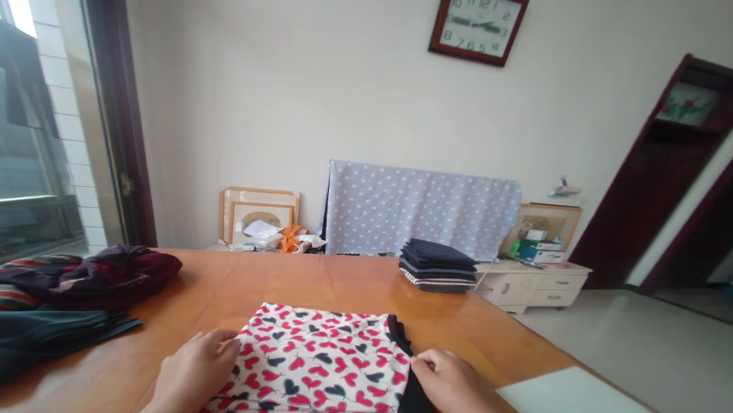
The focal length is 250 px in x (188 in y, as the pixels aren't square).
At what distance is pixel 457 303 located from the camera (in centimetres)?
66.8

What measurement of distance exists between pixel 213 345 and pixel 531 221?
8.460 ft

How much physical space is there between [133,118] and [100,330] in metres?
1.275

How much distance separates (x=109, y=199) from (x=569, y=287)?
10.615 feet

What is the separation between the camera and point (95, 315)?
38.0 cm

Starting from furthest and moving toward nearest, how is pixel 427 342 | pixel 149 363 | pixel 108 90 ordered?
pixel 108 90 > pixel 427 342 > pixel 149 363

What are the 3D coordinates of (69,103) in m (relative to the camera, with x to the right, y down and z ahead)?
(-1.297, -0.592, 1.067)

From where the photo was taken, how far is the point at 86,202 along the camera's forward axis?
1.184m

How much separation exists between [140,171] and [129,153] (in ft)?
0.381

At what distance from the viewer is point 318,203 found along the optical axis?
1.578m

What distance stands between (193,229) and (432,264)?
1568 millimetres

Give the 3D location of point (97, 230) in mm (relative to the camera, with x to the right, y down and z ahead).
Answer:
(-1492, 173, 1226)

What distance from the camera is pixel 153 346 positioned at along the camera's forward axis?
35.9cm

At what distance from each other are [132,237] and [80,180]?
43.3 cm

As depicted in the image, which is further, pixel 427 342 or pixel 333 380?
pixel 427 342

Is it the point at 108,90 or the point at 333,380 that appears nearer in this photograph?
the point at 333,380

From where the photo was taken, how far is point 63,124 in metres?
1.097

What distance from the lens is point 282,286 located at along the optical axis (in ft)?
2.097

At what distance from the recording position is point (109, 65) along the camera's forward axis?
1018mm

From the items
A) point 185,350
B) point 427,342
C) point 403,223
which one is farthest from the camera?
point 403,223

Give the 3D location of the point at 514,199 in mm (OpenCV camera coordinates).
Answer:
(1019, -49, 1883)

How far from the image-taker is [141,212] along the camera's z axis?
4.008 feet

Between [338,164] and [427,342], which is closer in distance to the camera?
[427,342]
